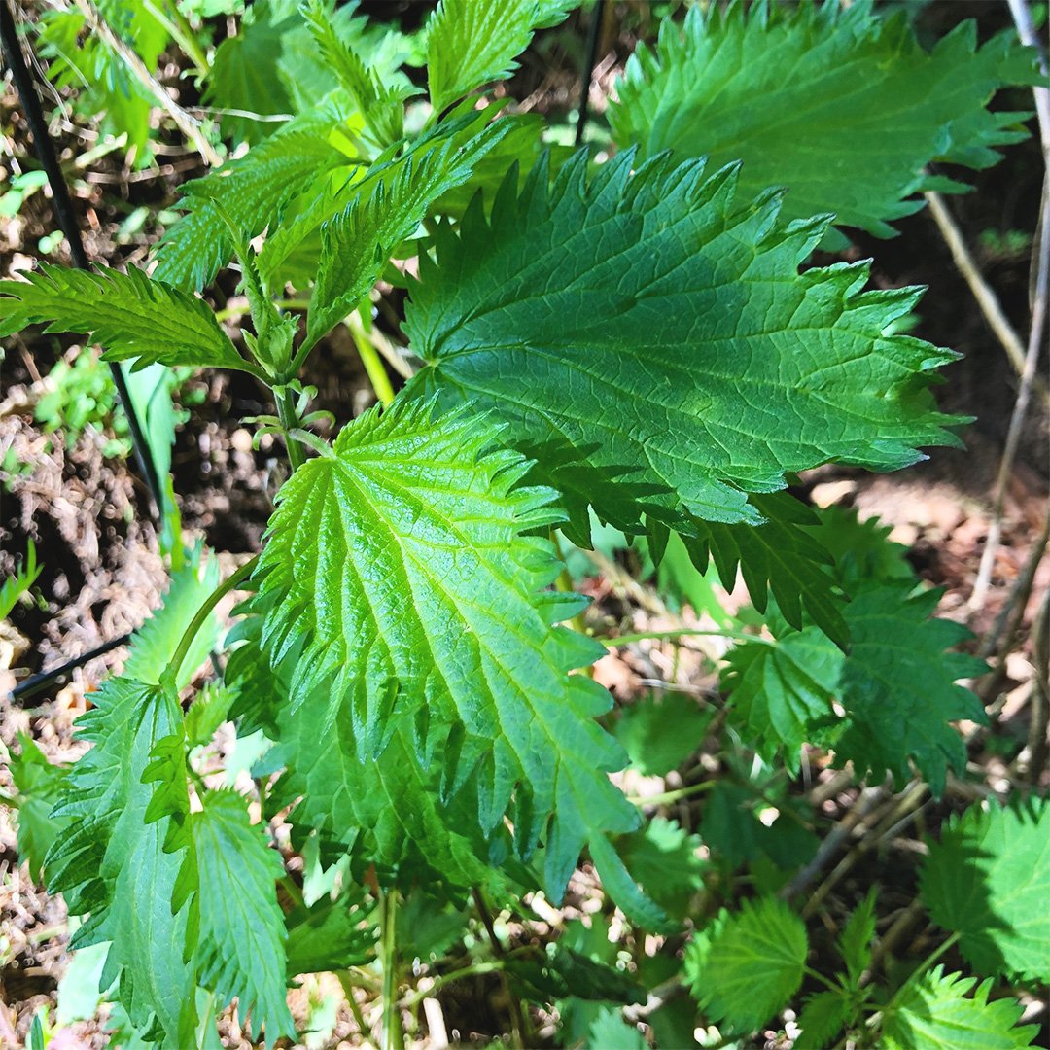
(1) Can you estimate how long the green nettle leaf at 666,340 is in centimetres? Digits only.
Solution: 10.5
(2) checking depth order, the green stem at 682,633 or the green nettle leaf at 666,340 nearer the camera?
Solution: green nettle leaf
(3) What's the green nettle leaf at 666,340's width in centimetres? Digits only.
Solution: 7.0
(4) How broad is the green stem at 682,633 in centimetres? Digits only.
Solution: 0.2
